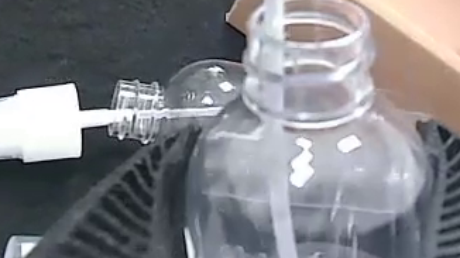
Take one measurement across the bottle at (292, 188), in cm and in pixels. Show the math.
Actual size ≈ 4.3 cm
Opposite edges: (188, 188), (431, 188)
Apparent size = 431 - 188 = 243 px
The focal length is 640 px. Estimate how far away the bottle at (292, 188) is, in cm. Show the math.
Distance from the camera = focal length × actual size / apparent size = 640 × 4.3 / 243 = 11.3 cm
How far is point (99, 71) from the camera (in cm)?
22.3
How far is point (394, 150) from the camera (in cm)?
10.7
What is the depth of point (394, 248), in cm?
10.6
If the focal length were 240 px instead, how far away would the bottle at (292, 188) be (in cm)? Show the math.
Distance from the camera = focal length × actual size / apparent size = 240 × 4.3 / 243 = 4.2 cm
